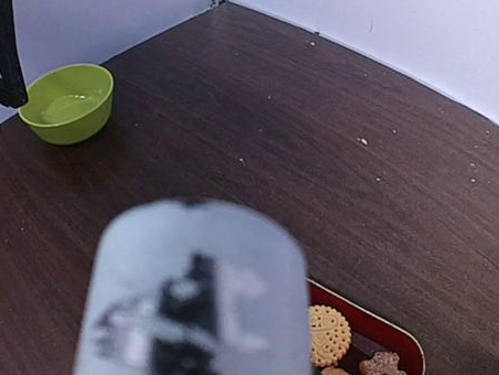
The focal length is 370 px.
(1) If the image were cropped to keep only x >= width / 2, would the red tray at 376,334 be cut out?
Solution: no
(2) The green bowl at 67,108 sits toward which compass direction, west or east, if this photo was taken with the camera level and looking south?
Solution: east
